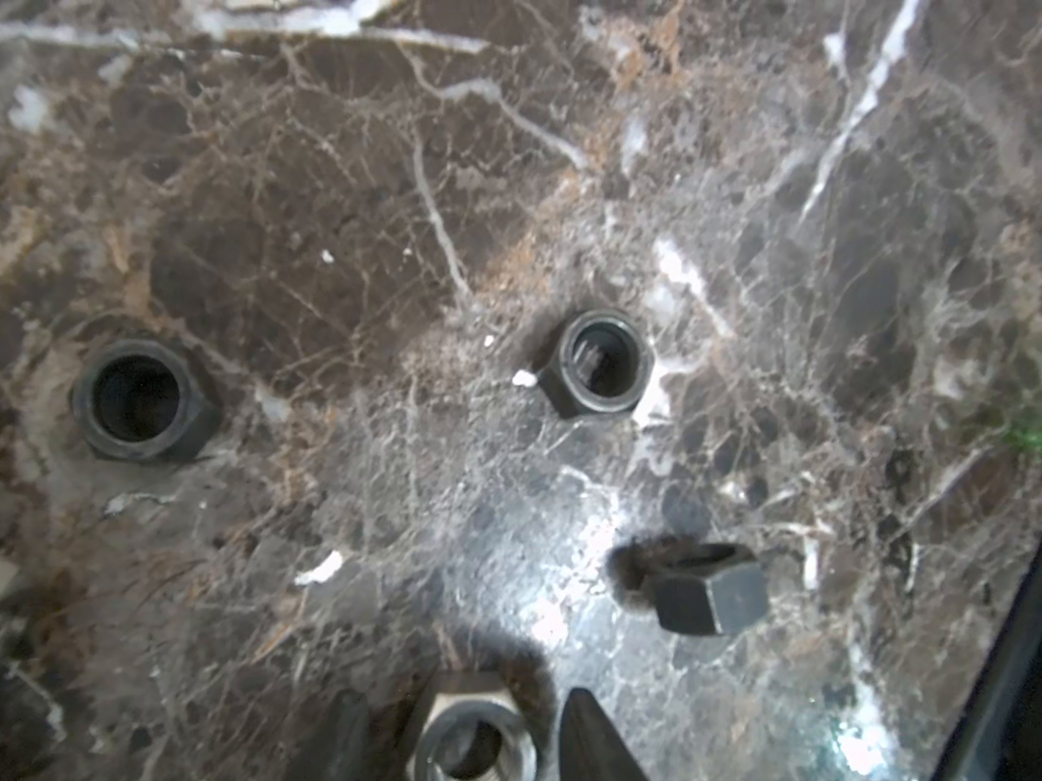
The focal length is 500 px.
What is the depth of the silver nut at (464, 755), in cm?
9.4
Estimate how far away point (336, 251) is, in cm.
10.7
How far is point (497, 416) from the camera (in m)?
0.109
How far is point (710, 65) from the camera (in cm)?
12.6
